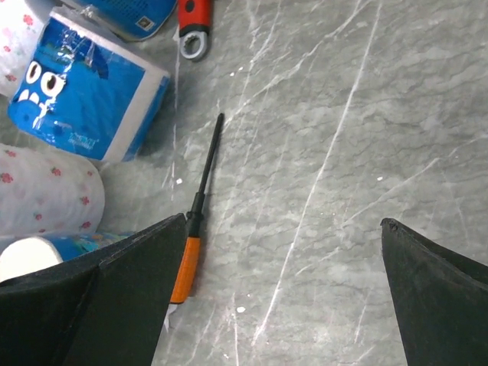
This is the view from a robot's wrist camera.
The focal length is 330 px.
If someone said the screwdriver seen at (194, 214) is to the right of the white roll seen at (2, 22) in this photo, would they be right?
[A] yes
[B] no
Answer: [A]
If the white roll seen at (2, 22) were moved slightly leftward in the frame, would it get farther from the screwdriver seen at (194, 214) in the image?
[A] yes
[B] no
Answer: [A]
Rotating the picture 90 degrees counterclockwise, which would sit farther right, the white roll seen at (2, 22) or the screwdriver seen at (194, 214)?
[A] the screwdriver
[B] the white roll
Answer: [A]
